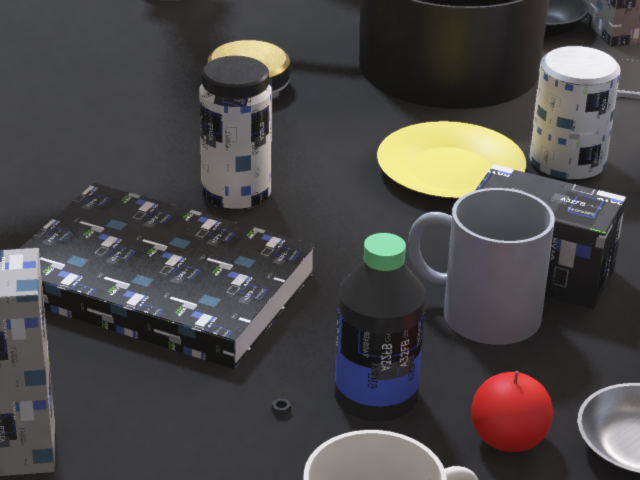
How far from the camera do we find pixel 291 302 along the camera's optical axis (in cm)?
128.6

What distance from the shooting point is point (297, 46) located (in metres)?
1.685

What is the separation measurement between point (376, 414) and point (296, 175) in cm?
36.3

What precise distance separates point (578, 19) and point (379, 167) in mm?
364

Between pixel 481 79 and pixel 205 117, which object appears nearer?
pixel 205 117

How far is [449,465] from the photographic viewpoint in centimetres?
112.2

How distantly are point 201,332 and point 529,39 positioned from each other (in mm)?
550

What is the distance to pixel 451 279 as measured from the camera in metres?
1.242

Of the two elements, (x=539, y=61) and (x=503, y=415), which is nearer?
(x=503, y=415)

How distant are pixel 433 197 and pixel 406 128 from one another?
0.106 metres

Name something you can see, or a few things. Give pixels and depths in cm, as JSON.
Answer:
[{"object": "plate", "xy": [446, 157], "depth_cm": 148.4}, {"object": "can", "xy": [574, 113], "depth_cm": 141.6}]

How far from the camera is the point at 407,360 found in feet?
3.732

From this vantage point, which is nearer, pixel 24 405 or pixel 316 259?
pixel 24 405

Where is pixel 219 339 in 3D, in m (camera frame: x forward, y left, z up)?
(1.200, 0.079, -0.078)

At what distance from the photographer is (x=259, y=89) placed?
1.340 metres

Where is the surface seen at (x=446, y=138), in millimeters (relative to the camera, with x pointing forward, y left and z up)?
(1505, -124, 100)

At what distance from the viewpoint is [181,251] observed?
129.5cm

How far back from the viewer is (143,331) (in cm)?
123.2
